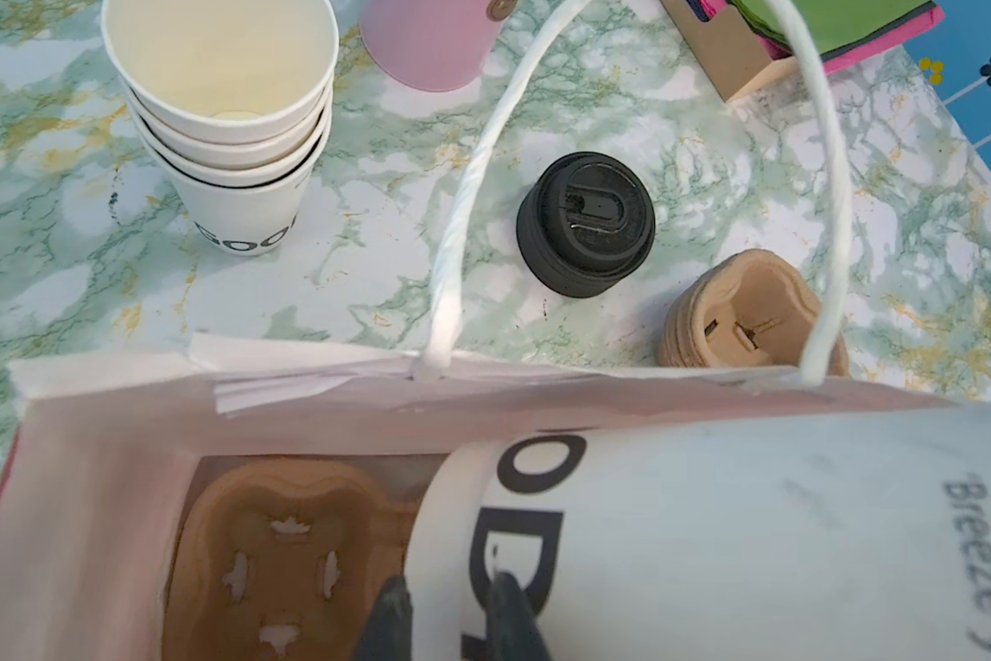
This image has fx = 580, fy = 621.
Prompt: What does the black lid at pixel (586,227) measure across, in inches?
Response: 3.7 inches

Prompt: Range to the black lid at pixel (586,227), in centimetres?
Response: 38.3 centimetres

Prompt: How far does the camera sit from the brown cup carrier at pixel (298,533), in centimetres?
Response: 32.2 centimetres

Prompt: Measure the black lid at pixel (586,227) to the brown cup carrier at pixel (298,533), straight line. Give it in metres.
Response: 0.246 metres

